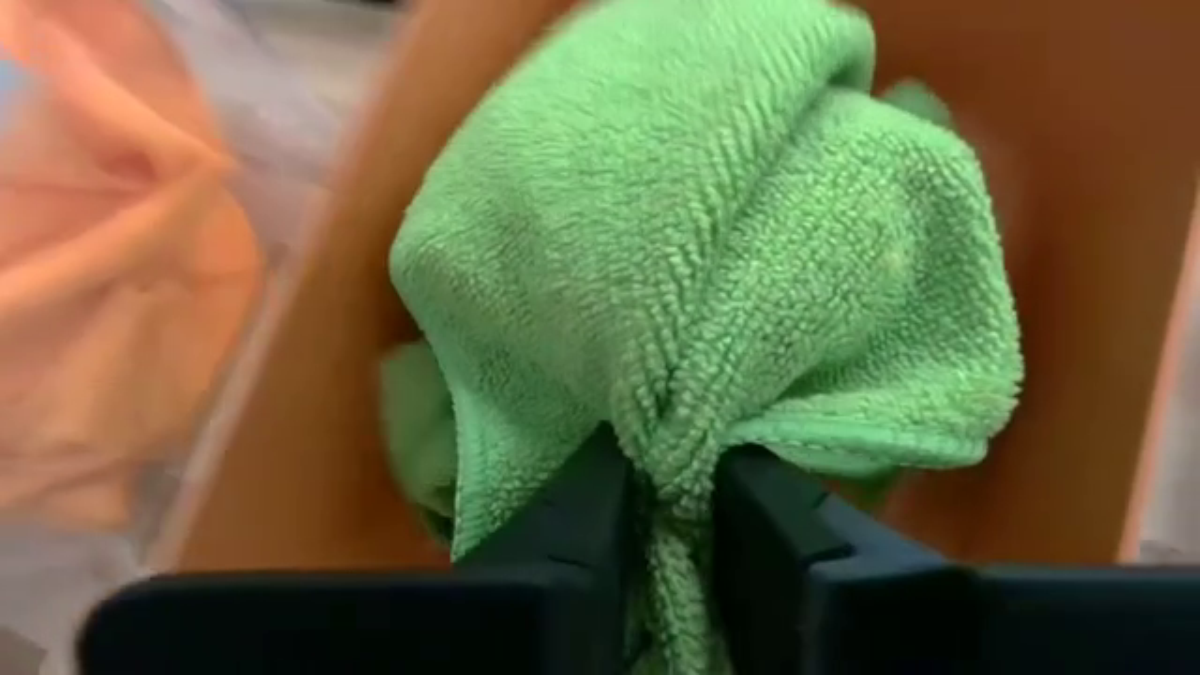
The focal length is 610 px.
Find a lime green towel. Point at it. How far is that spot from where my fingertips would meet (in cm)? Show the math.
Where the fingertips would meet: pixel (672, 443), depth ≈ 10.9 cm
Lime green towel: pixel (713, 282), depth ≈ 8.9 cm
Ahead = object depth - fingertip depth = 8.9 - 10.9 = -2.0 cm
Right of the fingertips ≈ 0.4 cm
Down from the fingertips ≈ -2.7 cm
Distance = √(ahead² + right² + down²) = √((-2.0)² + 0.4² + (-2.7)²) = 3.4 cm
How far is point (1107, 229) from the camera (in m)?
0.141
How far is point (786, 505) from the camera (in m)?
0.072
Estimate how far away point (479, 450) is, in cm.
10.7
